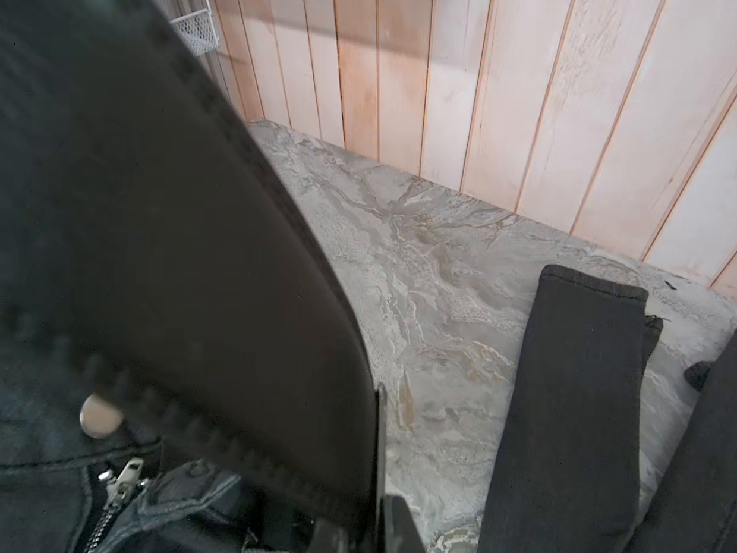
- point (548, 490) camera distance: 28.6 cm.
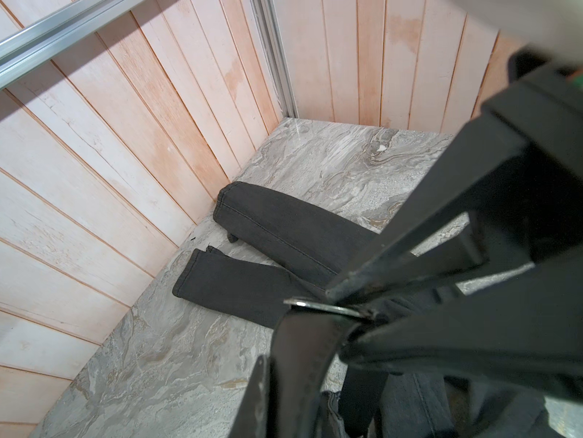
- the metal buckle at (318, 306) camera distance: 9.2 cm.
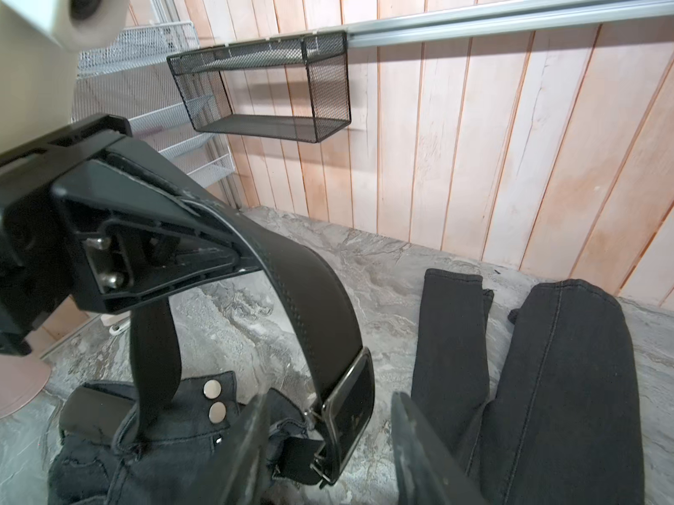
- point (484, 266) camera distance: 55.7 cm.
